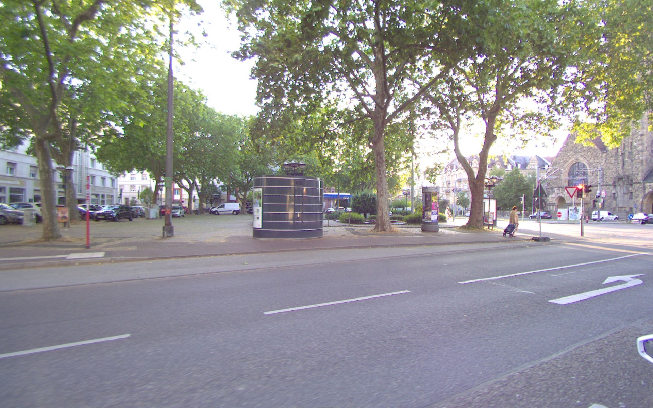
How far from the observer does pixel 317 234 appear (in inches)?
626

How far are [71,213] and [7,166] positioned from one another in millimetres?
27595

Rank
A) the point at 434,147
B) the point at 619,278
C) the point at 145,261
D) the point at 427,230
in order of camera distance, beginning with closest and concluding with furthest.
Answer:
the point at 619,278
the point at 145,261
the point at 427,230
the point at 434,147

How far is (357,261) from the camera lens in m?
9.77

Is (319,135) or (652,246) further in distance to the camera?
(319,135)

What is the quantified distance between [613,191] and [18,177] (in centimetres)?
9787

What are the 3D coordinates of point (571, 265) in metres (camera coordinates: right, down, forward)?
(6.40, 1.51, 8.86)

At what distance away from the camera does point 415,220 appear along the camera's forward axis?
1082 inches

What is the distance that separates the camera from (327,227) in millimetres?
20599

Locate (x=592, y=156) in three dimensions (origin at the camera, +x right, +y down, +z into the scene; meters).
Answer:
(54.61, -9.87, 69.30)

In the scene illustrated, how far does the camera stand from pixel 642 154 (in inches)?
2385

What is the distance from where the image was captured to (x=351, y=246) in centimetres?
1367

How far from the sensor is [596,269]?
27.4ft

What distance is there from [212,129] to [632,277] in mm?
44251

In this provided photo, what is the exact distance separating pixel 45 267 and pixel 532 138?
1211 inches

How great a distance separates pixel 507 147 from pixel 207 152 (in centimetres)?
3125

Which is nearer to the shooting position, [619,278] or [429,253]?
[619,278]

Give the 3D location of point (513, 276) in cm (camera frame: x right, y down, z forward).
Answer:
(413, 150, 751)

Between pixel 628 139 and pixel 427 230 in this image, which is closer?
pixel 427 230

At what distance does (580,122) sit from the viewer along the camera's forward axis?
24.1 metres

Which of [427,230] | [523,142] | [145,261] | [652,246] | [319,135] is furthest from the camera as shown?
[523,142]

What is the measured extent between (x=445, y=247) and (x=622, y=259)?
5.33 m

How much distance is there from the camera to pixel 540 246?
13.9 meters
